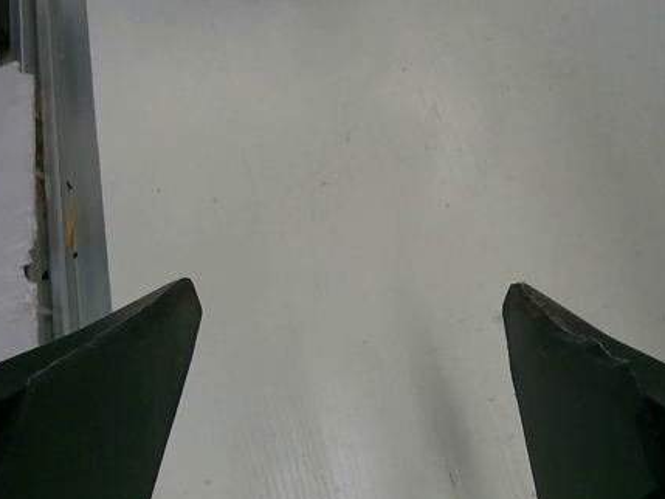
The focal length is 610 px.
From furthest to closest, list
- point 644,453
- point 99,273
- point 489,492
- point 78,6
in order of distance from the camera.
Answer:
point 78,6, point 99,273, point 489,492, point 644,453

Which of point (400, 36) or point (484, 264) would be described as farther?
point (400, 36)

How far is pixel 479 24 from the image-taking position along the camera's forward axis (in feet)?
1.208

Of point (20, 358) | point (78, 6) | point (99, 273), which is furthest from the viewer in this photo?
point (78, 6)

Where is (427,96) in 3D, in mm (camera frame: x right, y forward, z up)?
(57, 357, 91)

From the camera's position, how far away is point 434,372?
0.299m

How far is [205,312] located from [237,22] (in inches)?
7.92

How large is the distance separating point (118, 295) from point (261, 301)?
0.279 feet

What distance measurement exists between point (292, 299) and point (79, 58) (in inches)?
9.76

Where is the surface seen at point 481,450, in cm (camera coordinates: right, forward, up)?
(7.0, 28.1, -9.4)

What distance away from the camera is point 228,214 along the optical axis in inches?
14.03

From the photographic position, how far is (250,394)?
0.316 metres

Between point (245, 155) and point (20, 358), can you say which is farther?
point (245, 155)

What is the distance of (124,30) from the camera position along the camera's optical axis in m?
0.429

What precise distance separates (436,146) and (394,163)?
26 millimetres

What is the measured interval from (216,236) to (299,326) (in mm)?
75

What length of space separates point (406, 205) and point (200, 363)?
0.139 metres

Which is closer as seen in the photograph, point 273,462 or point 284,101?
point 273,462

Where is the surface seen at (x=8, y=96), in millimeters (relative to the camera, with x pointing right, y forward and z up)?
(-223, 428, 105)

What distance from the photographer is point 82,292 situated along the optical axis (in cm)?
36.2

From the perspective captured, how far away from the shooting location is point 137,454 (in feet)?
0.388

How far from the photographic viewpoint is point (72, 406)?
0.093 metres

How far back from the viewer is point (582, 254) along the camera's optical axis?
0.303 metres
